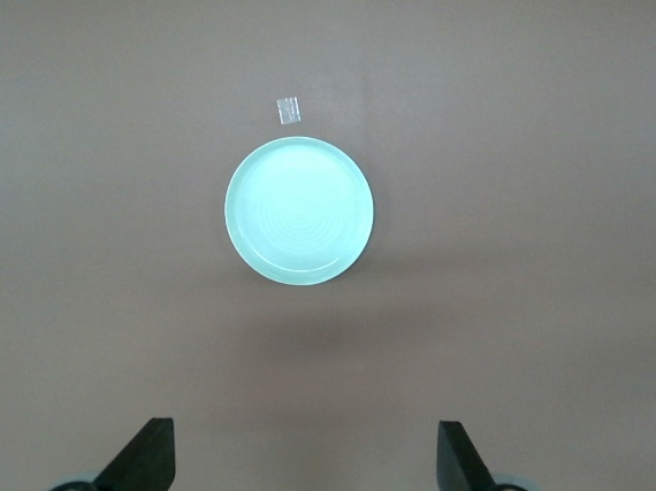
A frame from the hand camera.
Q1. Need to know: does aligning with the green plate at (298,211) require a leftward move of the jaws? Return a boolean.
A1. true

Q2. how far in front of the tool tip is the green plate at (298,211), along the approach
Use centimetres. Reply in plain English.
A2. Around 41.6 centimetres to go.

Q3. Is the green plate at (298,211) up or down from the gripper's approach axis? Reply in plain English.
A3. It's up.

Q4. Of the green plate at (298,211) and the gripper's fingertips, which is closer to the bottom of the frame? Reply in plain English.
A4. The gripper's fingertips are closer to the bottom edge than the green plate at (298,211).

